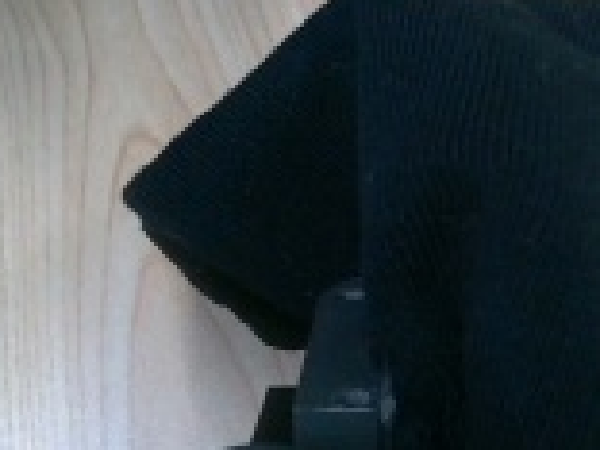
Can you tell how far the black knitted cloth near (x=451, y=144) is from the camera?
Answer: Around 8.1 centimeters.
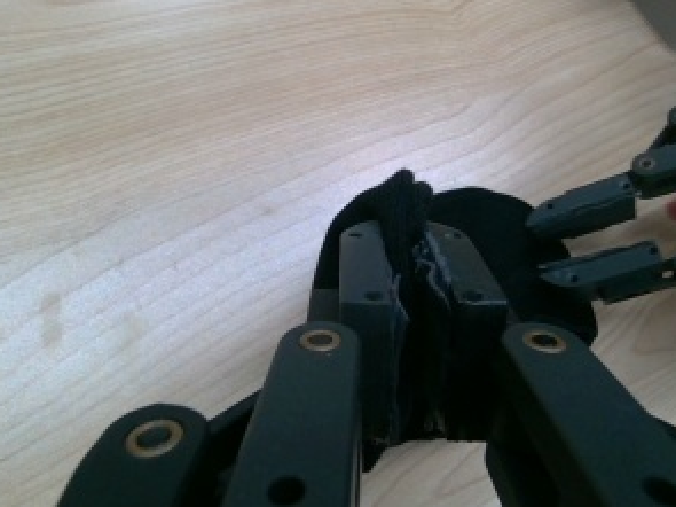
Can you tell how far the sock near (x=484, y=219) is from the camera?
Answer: Around 19.3 centimeters.
